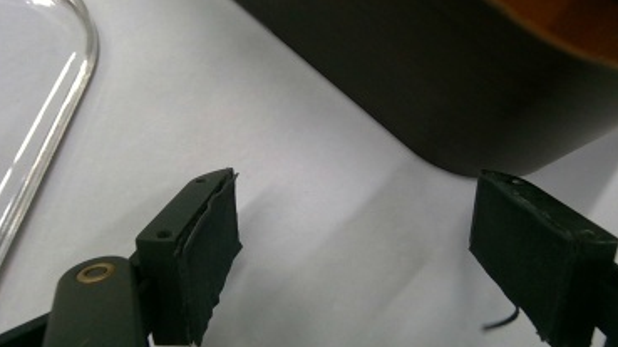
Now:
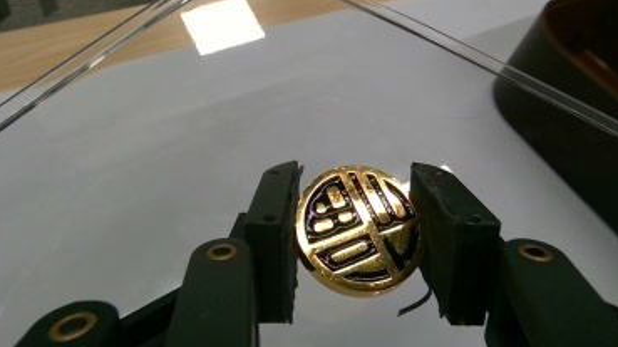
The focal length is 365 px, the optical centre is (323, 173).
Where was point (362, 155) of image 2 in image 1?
out of view
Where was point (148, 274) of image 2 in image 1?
out of view
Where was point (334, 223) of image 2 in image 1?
moved
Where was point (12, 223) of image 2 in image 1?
out of view
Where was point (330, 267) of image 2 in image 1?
moved
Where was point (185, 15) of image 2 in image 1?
out of view
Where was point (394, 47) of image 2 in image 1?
out of view
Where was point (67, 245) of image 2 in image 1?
out of view
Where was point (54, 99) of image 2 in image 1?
out of view
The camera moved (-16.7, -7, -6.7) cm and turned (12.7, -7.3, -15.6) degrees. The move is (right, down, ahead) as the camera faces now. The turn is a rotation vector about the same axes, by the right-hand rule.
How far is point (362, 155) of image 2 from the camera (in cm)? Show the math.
Same point in image 1: out of view, so can't triangulate
Estimated depth: about 23.3 cm
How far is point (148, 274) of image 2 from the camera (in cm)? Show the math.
Same point in image 1: out of view, so can't triangulate
Estimated depth: about 18.2 cm
